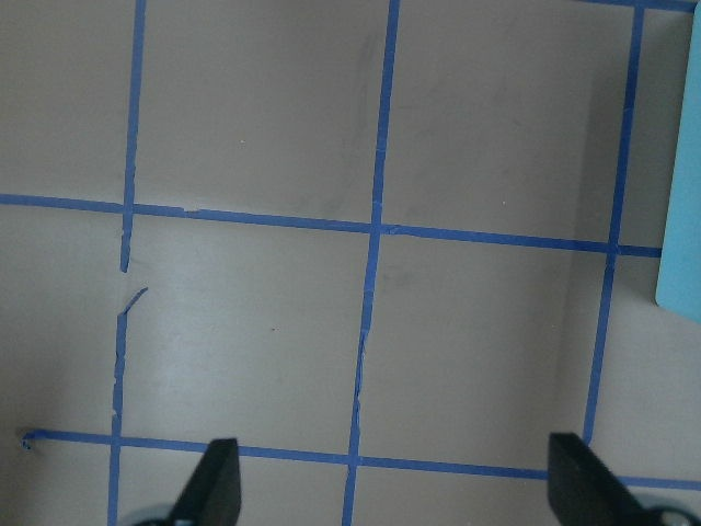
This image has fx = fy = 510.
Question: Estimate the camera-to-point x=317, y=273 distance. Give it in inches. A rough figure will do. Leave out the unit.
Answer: 20

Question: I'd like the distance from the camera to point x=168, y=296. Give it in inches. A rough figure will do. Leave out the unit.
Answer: 20

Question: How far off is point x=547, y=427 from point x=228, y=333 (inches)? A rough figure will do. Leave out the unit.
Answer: 13

